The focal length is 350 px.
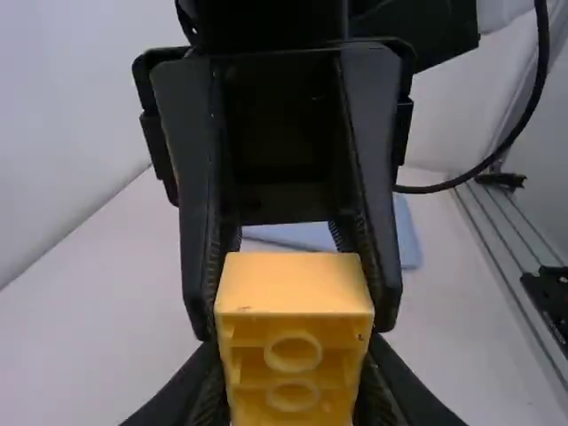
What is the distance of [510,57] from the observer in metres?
0.749

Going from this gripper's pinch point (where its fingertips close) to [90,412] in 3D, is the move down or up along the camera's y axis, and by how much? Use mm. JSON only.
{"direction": "down", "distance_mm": 146}

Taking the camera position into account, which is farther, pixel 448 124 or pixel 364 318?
pixel 448 124

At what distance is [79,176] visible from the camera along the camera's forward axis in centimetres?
54.5

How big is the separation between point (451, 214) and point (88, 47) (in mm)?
729

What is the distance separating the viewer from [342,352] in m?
0.073

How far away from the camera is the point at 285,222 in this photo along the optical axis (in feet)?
0.489

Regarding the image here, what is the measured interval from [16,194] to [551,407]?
68.8 cm

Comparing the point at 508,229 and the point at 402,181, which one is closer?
the point at 508,229

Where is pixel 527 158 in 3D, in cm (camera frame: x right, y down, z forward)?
(55.2, -13.6, 80.3)

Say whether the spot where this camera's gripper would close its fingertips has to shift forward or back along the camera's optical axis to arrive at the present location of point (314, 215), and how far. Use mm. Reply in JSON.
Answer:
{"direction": "forward", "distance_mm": 53}

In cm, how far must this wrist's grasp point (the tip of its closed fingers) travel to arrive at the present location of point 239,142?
7.3

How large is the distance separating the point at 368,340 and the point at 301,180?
0.080 meters

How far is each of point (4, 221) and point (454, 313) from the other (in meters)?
0.607

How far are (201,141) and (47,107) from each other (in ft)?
1.657

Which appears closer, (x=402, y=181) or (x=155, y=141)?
(x=155, y=141)

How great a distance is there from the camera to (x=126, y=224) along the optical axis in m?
0.557

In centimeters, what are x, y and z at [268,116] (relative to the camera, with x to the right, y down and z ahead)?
(-0.8, -3.5, 12.3)

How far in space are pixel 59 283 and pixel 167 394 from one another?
1.544 ft

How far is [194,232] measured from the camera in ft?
0.240

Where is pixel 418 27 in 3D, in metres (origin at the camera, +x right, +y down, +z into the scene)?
(0.066, -0.098, 0.178)

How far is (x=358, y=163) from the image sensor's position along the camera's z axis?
84mm

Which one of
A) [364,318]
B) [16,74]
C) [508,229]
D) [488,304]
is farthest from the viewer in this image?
[508,229]

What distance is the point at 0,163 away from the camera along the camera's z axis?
411mm

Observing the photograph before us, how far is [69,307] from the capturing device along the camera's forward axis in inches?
16.11

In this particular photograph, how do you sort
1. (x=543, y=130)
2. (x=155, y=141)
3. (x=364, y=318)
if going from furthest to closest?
1. (x=543, y=130)
2. (x=155, y=141)
3. (x=364, y=318)

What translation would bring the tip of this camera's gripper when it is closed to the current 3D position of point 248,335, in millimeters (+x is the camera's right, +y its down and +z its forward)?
(-9, -11, -25)
